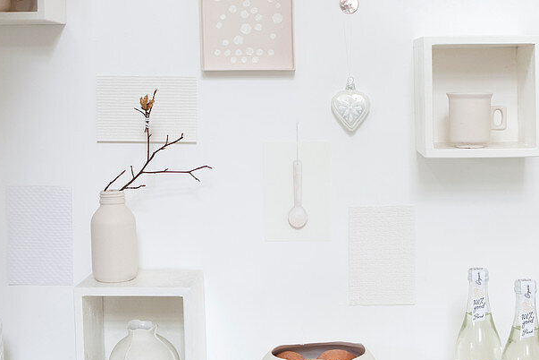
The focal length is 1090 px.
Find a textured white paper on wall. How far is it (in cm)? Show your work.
Location: (163, 112)
Edges: (96, 107), (197, 107)
Size in the image = 197 - 96 = 101 px
Physical size ≈ 15.2 cm
Depth = focal length × physical size / size in the image = 1090 × 15.2 / 101 = 164.0 cm
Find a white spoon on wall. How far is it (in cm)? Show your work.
Location: (298, 207)
Edges: (297, 121), (298, 229)
Size in the image = √((298 - 297)² + (229 - 121)²) = 108 px
Physical size ≈ 16.1 cm
Depth = focal length × physical size / size in the image = 1090 × 16.1 / 108 = 162.5 cm
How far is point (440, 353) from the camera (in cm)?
164.0
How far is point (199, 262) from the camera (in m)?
1.649
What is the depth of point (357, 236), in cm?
163.5
